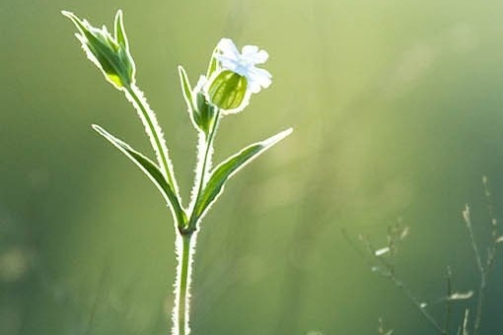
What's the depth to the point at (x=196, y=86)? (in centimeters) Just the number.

70.5

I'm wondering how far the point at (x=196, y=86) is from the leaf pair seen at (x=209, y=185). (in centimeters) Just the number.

4.2

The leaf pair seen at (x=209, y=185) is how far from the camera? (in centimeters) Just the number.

69.9

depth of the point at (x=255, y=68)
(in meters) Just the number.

0.706

